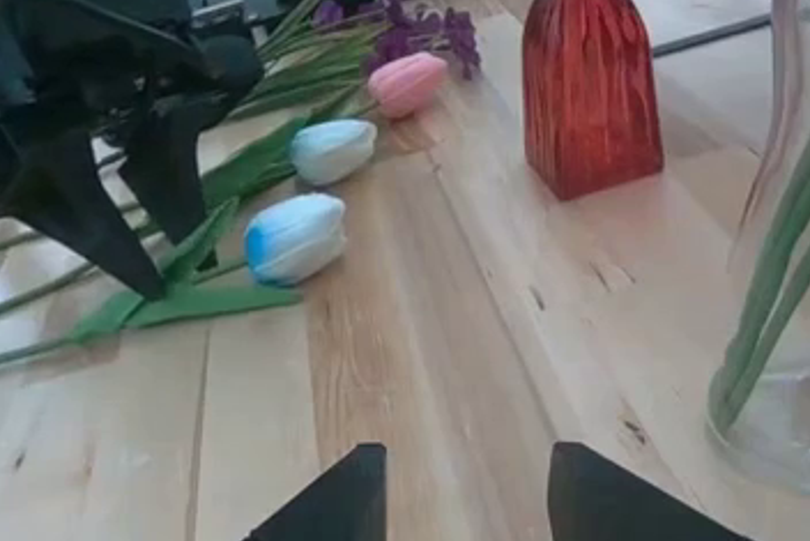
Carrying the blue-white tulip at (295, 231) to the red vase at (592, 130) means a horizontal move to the right in the frame.
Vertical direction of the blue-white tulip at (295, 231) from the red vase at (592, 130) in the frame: down
